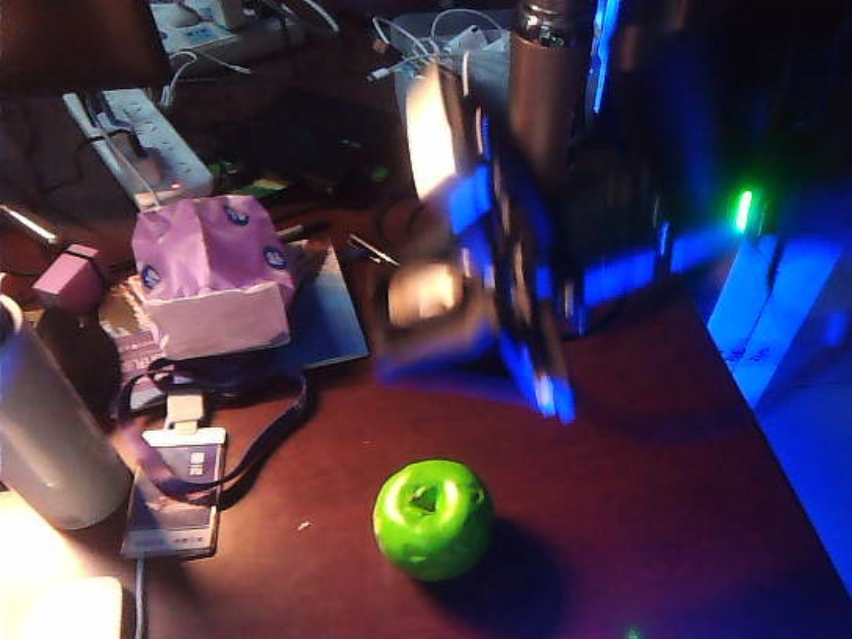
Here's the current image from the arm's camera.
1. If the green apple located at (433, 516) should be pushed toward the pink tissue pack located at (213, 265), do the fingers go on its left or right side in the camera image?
right
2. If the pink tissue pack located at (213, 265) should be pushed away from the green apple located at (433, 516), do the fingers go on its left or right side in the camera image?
right
